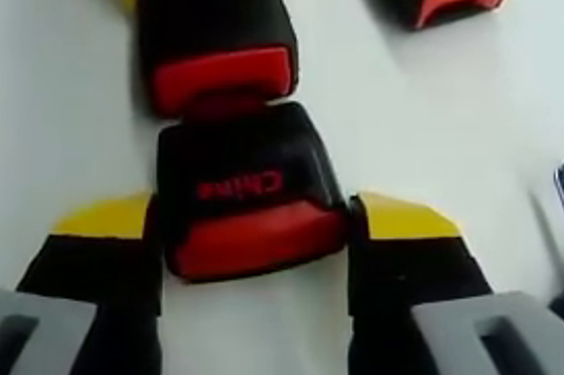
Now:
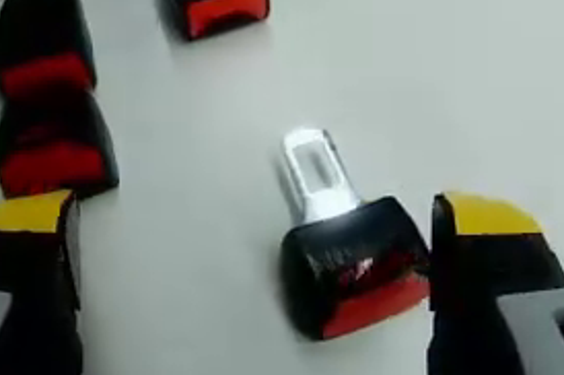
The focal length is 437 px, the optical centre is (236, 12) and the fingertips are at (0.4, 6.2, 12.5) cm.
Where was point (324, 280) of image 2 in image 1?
out of view
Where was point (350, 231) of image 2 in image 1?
out of view
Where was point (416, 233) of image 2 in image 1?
out of view
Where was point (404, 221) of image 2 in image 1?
out of view
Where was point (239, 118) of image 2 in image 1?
[488, 136]
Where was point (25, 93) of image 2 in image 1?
[198, 105]
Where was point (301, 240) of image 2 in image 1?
out of view
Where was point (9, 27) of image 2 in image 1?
[158, 5]
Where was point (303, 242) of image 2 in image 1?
out of view
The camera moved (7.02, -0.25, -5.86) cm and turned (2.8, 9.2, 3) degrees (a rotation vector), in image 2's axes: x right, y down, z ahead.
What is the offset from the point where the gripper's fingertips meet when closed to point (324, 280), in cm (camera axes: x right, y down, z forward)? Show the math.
Match in image 1: out of view, so can't triangulate
Depth by eye ≈ 12.3 cm
Right of the camera ≈ 2.9 cm
Down from the camera ≈ 8.9 cm
From the fingertips = (right, down, depth) − fingertips = (2.9, 8.9, 12.3) − (0.4, 6.2, 12.5) = (2.5, 2.7, -0.2) cm
Between the fingers? no
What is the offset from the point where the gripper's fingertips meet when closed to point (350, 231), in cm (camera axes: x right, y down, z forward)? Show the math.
Match in image 1: out of view, so can't triangulate
Depth by eye ≈ 13.6 cm
Right of the camera ≈ 4.0 cm
Down from the camera ≈ 7.7 cm
From the fingertips = (right, down, depth) − fingertips = (4.0, 7.7, 13.6) − (0.4, 6.2, 12.5) = (3.6, 1.5, 1.1) cm
Between the fingers? maybe
